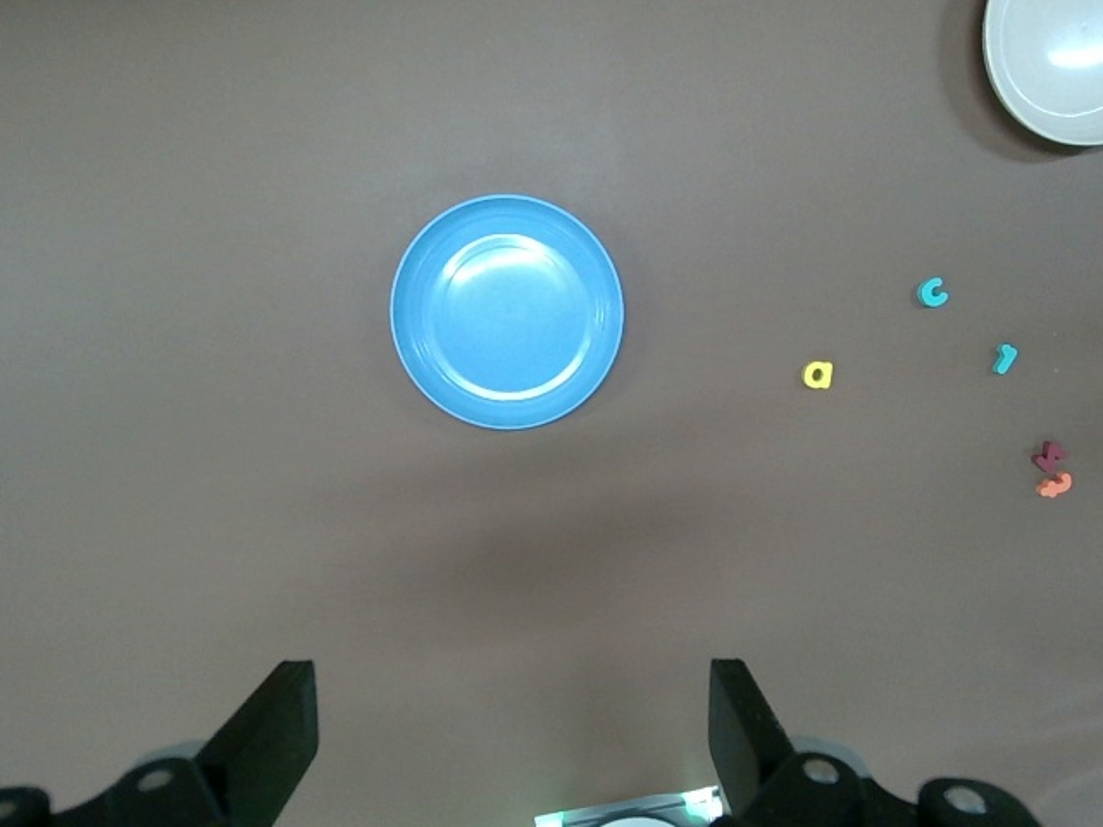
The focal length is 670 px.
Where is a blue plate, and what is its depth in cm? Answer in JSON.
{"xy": [507, 302], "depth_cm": 58.5}
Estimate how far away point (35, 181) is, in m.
0.554
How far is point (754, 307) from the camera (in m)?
0.598
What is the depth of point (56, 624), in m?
0.628
